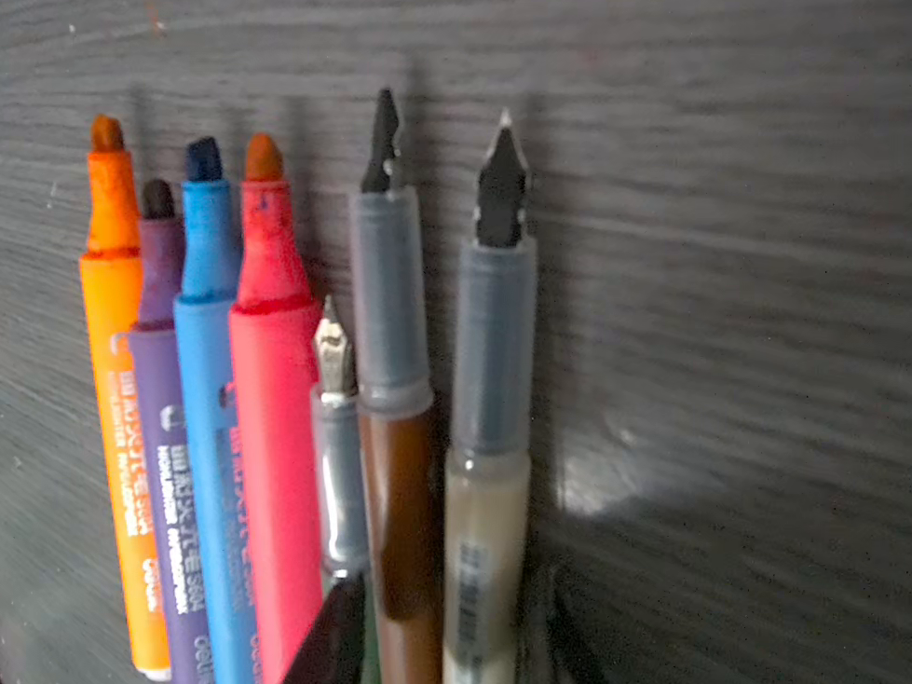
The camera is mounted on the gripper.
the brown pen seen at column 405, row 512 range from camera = 4 inches
